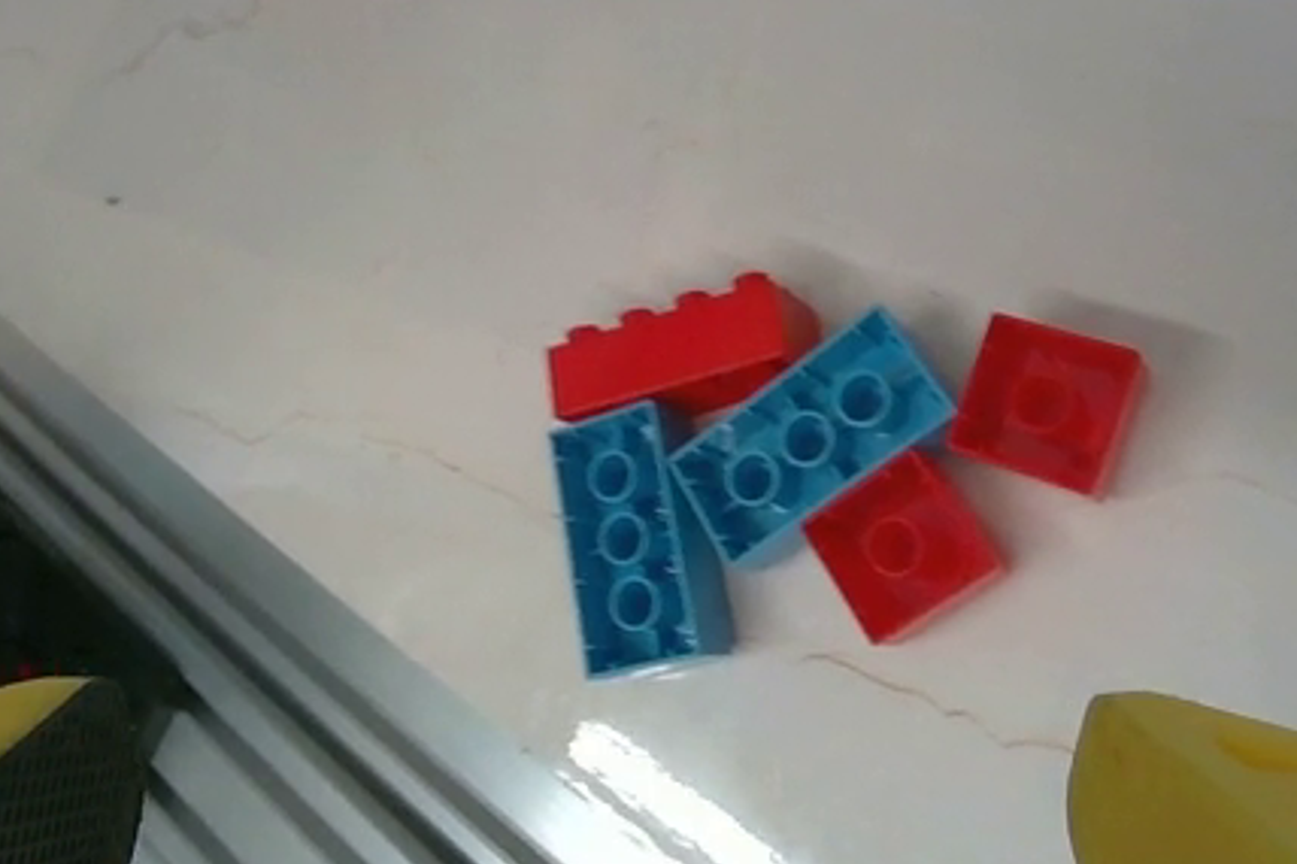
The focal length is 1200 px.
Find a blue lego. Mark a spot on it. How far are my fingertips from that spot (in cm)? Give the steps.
Where the fingertips would meet: at (599, 744), depth ≈ 9.4 cm
Blue lego: at (862, 395), depth ≈ 27.6 cm
Forward = object depth - fingertip depth = 27.6 - 9.4 = 18.2 cm
Right of the fingertips ≈ 6.4 cm
Down from the fingertips ≈ -1.6 cm
Distance = sqrt(forward^2 + right^2 + down^2) = sqrt(18.2^2 + 6.4^2 + (-1.6)^2) = 19.4 cm
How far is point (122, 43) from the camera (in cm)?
49.1
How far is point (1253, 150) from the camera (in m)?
0.26
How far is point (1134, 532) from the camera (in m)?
0.26
